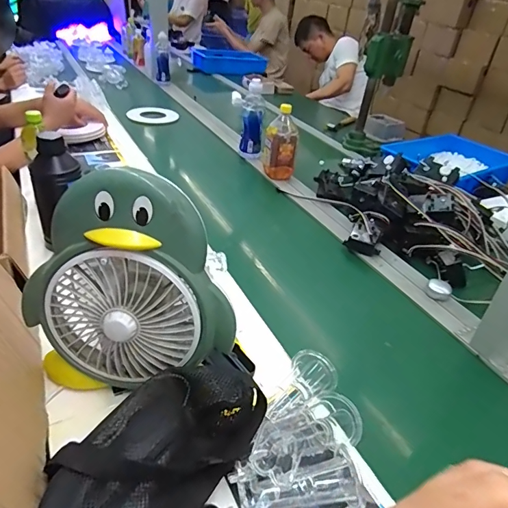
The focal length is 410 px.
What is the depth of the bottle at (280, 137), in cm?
116.0
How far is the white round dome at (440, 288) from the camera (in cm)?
79.7
